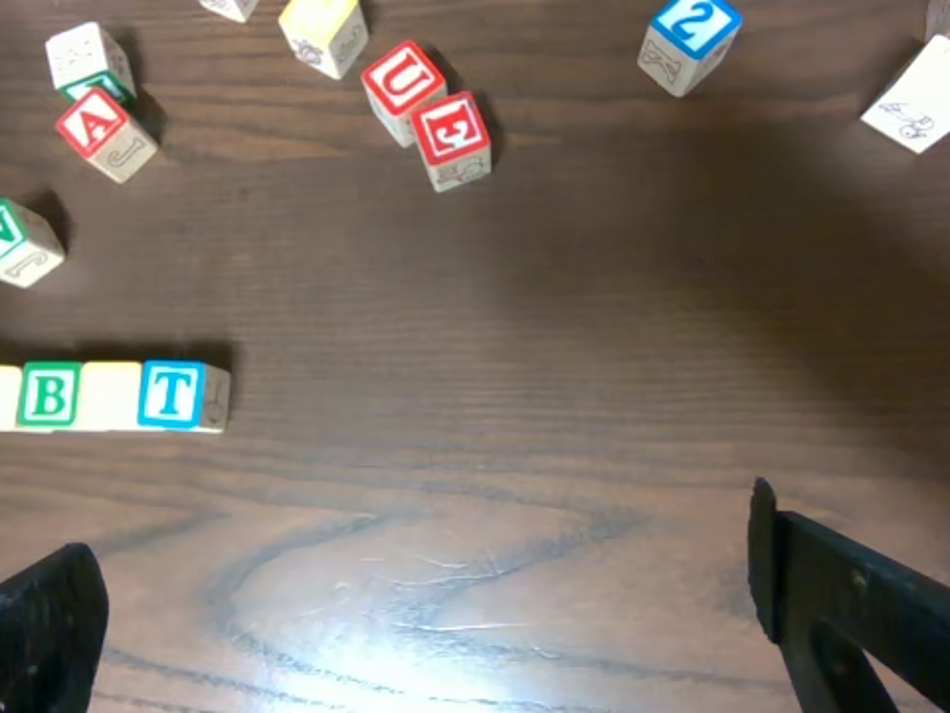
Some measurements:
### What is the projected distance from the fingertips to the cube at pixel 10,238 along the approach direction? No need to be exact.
Looks like 23 centimeters.

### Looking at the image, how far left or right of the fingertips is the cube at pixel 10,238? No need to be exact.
My estimate is 20 centimeters to the left.

